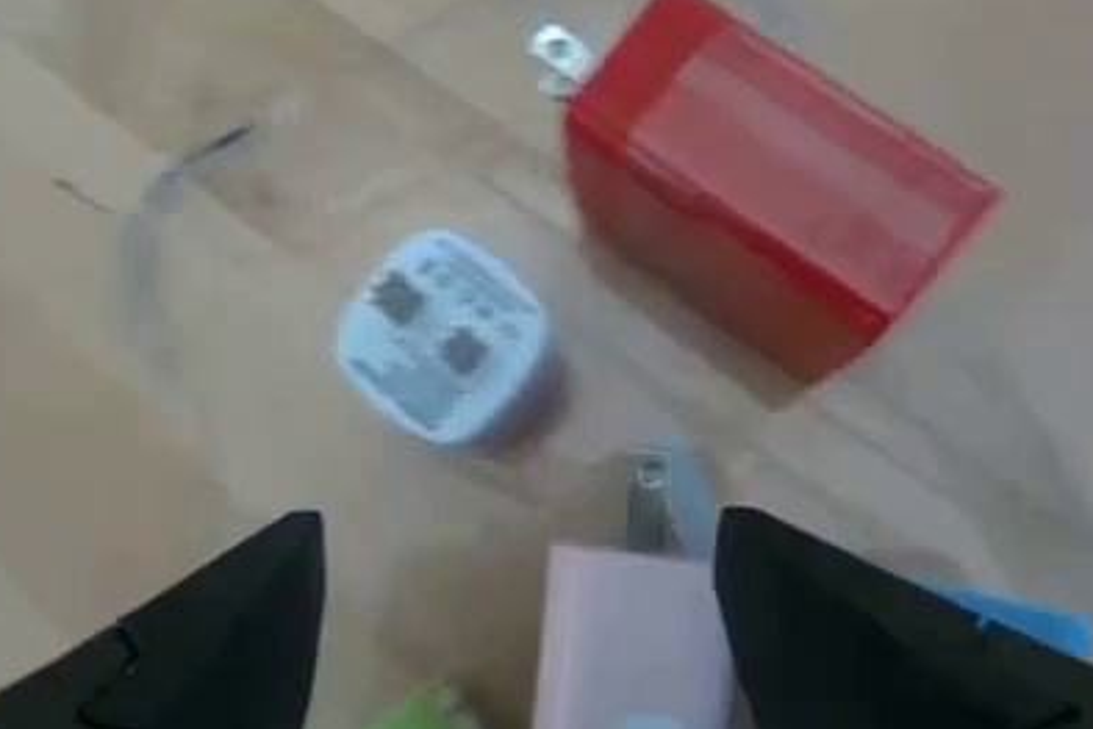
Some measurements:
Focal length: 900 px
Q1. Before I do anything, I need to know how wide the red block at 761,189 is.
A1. 0.053 meters

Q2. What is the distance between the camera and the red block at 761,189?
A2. 0.123 meters

